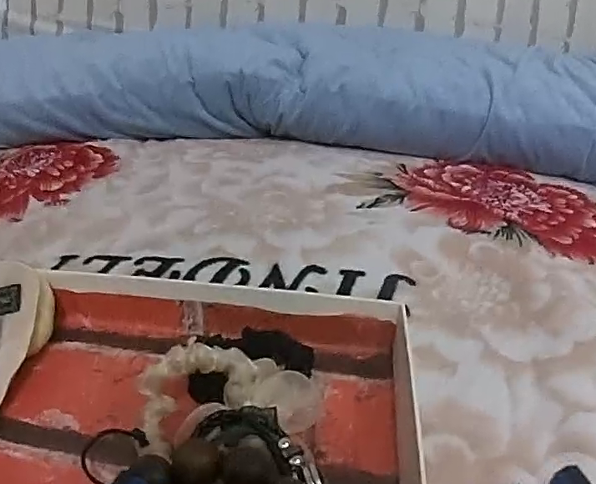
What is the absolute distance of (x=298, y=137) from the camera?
0.670m

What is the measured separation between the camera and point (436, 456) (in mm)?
221

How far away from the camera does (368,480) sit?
20.5cm

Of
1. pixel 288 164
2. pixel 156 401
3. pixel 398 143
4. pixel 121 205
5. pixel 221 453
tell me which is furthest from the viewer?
pixel 398 143

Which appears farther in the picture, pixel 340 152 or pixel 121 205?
pixel 340 152

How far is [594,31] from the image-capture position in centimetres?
92.0

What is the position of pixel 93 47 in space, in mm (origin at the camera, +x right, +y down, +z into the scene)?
(-326, -317, 733)

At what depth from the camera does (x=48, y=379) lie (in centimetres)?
25.4

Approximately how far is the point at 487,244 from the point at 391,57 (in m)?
0.387

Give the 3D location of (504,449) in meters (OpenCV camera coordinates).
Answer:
(0.100, 0.099, 0.221)

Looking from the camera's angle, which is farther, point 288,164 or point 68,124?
point 68,124

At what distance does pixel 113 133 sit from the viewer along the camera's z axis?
68.9 centimetres

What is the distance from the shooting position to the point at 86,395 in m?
0.246

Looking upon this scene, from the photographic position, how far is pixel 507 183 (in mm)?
590

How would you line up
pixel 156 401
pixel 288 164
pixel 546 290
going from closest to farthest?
pixel 156 401 → pixel 546 290 → pixel 288 164

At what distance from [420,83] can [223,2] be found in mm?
577

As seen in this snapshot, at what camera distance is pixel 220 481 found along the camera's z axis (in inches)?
7.00

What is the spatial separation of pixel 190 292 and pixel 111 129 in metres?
0.482

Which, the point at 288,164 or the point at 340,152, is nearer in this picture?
the point at 288,164

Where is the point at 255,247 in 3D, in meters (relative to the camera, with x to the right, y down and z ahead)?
(-0.032, 0.004, 0.396)

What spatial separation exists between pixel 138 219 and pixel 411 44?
492 millimetres

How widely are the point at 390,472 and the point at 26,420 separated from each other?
0.598 ft

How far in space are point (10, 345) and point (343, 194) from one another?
0.352m
